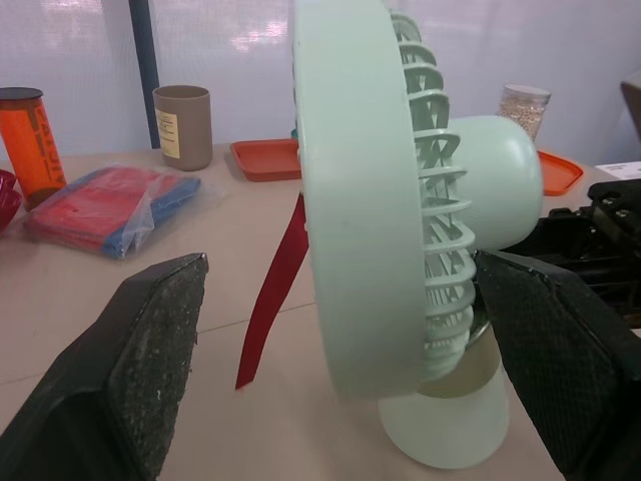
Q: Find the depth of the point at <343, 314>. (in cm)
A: 8 centimetres.
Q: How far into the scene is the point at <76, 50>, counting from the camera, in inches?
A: The camera is 24 inches from the point at <76, 50>.
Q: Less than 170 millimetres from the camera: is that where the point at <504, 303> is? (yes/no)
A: Yes.
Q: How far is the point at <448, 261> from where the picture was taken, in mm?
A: Somewhere near 91 millimetres.
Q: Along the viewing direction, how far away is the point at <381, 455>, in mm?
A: Somewhere near 237 millimetres.
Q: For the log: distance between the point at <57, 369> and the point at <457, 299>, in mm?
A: I'd say 79 millimetres.
